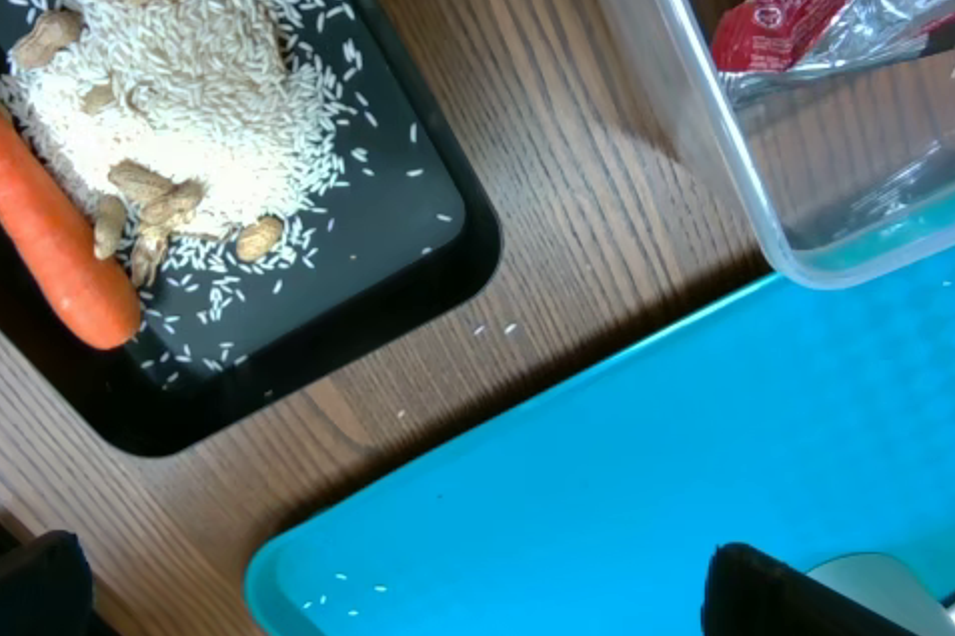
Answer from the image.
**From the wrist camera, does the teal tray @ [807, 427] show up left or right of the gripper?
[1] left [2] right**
2

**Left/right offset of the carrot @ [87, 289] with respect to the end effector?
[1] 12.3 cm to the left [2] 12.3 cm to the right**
1

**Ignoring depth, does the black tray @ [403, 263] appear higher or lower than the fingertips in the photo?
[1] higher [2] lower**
1

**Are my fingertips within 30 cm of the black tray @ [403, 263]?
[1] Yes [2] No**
1

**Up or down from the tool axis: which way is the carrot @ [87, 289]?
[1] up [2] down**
2

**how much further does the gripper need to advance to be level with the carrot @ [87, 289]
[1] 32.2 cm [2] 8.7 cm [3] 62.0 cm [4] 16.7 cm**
4

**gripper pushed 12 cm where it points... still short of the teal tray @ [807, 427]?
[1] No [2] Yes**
2

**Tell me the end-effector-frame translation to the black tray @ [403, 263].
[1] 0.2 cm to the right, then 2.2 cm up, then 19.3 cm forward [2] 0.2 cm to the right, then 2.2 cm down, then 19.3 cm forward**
2

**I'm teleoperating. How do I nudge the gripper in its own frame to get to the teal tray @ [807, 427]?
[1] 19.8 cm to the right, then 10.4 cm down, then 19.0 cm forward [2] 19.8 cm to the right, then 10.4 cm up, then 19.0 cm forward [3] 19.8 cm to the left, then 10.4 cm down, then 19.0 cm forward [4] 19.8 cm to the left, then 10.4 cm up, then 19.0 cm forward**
1

